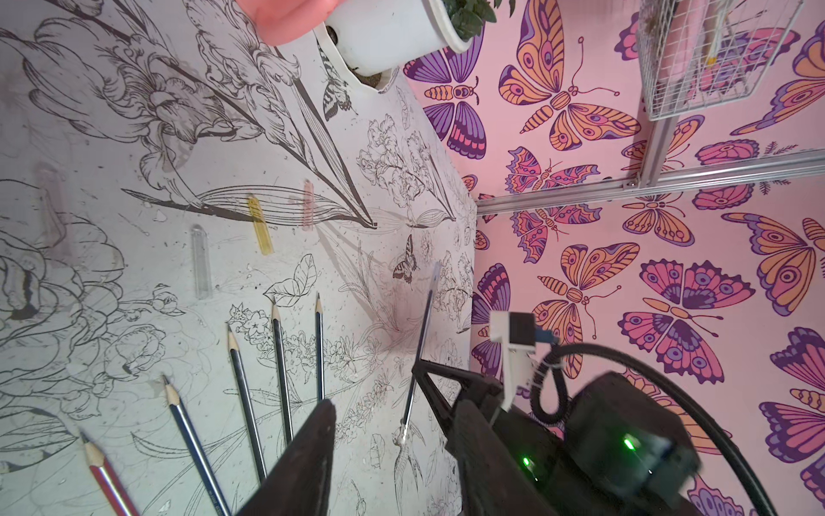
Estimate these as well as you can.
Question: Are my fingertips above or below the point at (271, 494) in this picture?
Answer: above

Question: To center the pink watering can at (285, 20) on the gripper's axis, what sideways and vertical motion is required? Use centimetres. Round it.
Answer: left: 9, up: 14

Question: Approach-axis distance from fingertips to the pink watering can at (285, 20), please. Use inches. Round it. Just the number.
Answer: 9

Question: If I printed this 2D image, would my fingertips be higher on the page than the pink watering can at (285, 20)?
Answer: no

